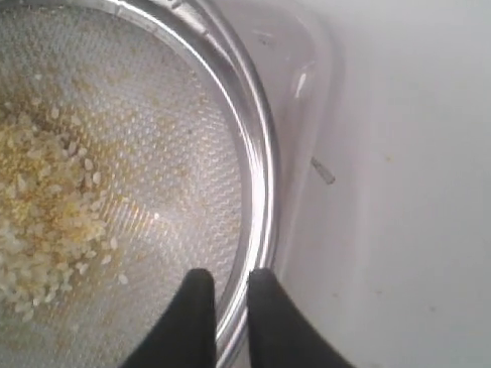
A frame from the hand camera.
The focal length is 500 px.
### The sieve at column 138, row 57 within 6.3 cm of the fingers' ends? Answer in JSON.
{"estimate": false}

